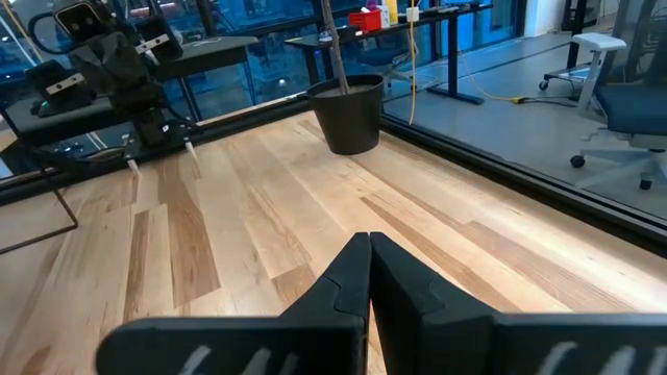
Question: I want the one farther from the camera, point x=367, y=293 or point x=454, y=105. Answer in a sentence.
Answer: The farther one is point x=454, y=105.

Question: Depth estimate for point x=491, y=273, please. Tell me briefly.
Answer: 286 millimetres from the camera.

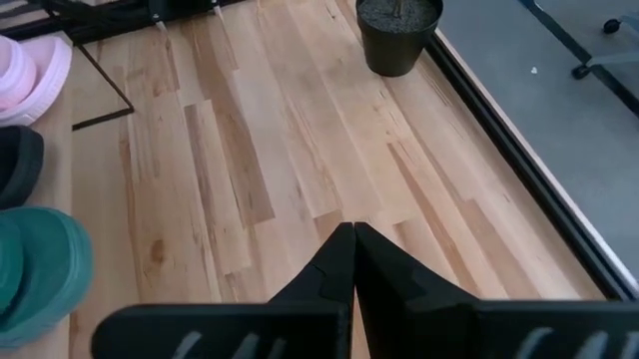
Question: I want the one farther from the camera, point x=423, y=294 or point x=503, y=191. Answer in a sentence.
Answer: The farther one is point x=503, y=191.

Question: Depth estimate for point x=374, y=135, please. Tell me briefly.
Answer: 483 millimetres from the camera.

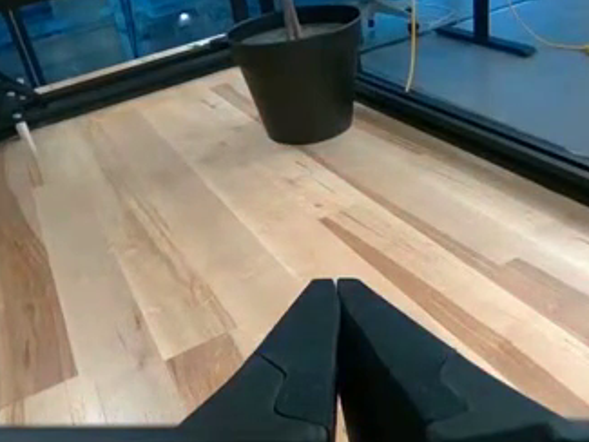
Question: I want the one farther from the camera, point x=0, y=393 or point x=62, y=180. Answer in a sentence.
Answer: The farther one is point x=62, y=180.

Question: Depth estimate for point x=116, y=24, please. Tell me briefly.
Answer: 3578 millimetres from the camera.

